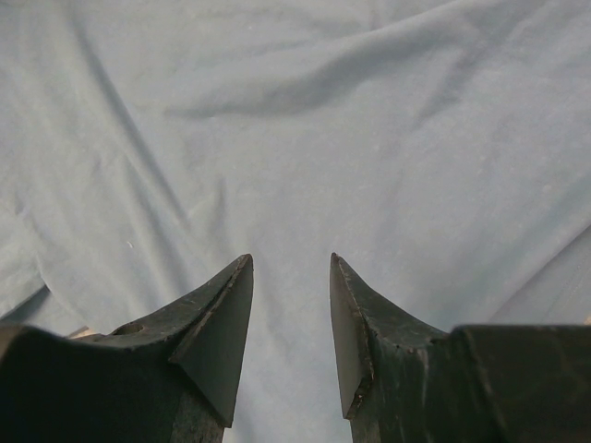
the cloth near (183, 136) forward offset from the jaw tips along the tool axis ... 17.4 cm.
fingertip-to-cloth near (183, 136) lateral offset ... 10.0 cm left.
